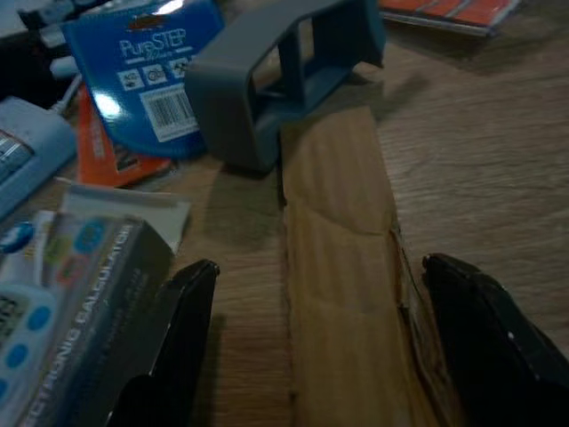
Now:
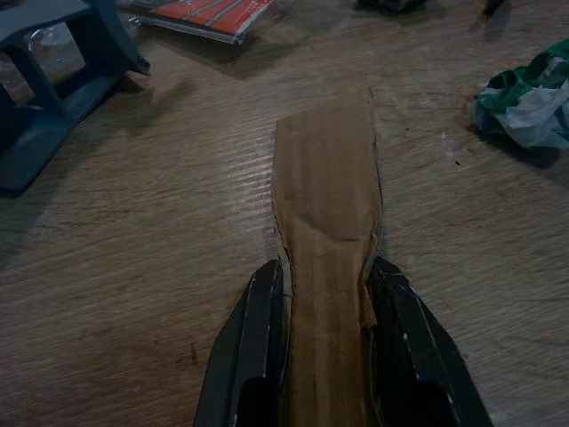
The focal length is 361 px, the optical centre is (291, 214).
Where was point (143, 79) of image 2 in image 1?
[369, 72]
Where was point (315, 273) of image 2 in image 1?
moved
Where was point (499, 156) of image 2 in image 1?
out of view
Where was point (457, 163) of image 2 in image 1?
out of view
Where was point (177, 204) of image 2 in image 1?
[437, 205]
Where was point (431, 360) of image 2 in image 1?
on the gripper
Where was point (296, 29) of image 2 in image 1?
[542, 22]
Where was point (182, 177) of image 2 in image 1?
[437, 177]
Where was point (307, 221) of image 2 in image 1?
moved
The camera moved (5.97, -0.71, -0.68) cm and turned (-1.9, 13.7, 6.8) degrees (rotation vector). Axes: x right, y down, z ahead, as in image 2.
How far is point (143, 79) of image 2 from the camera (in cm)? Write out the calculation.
In image 1: (369, 72)
Lens distortion: small
Corrected for the turn = (369, 72) rotated by (1.9, -13.7, -6.8) degrees = (264, 57)
Disparity in x = 264 − 143 = 121 px
Pixels from centre = 264 − 291 = -27 px
Depth = (focal length × move right − pixels from centre × move ahead) ÷ disparity = (361 × 5.97 − (-27) × (-0.68)) ÷ 121 = (2155.17 − 18.36) ÷ 121 = 2136.81 ÷ 121 = 17.7 cm
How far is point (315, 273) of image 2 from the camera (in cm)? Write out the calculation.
In image 1: it moved, so can't triangulate
Estimated depth ≈ 10.4 cm
